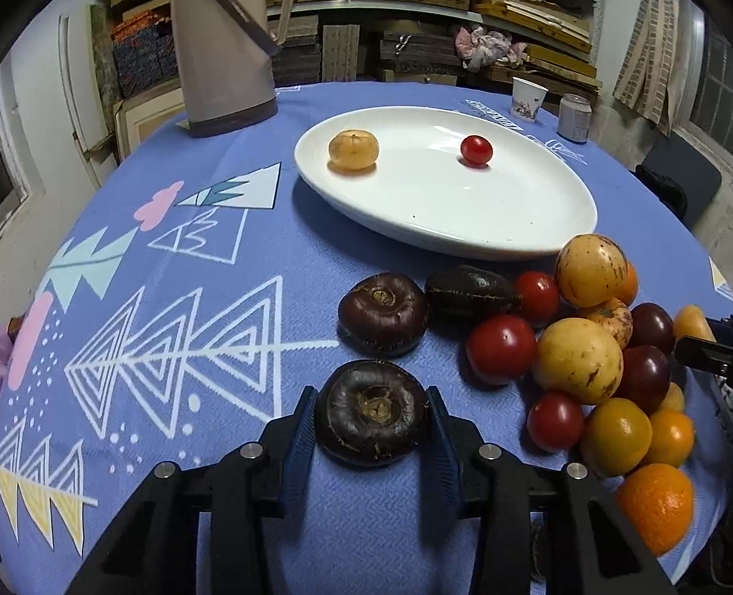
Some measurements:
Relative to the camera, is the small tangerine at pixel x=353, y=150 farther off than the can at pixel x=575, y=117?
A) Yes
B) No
B
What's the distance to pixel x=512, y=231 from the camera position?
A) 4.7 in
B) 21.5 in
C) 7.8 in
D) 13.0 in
C
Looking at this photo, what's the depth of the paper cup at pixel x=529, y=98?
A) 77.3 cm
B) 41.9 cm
B
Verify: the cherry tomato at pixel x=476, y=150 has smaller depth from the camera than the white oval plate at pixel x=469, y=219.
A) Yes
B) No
B
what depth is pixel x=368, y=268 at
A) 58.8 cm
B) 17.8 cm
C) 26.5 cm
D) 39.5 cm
B
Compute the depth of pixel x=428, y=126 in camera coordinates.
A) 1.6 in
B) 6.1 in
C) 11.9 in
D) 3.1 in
C
